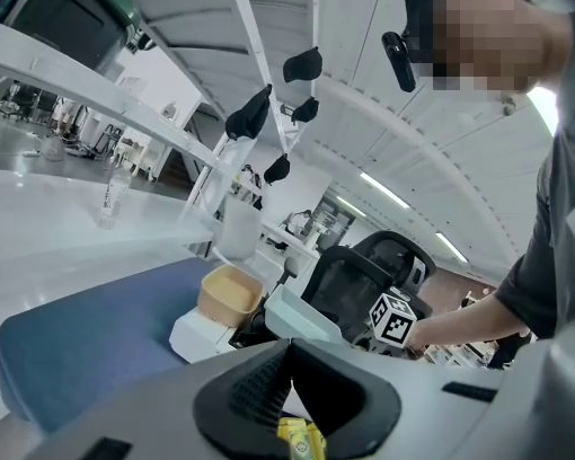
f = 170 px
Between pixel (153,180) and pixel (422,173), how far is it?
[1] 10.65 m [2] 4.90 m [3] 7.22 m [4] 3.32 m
2
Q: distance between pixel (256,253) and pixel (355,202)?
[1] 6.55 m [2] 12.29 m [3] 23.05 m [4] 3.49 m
4
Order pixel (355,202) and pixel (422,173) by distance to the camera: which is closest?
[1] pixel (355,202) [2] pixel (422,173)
2
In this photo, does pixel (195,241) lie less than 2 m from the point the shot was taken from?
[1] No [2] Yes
2
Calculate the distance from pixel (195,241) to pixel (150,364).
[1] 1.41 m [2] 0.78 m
2
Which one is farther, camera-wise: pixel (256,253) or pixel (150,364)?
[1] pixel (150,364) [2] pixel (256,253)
2
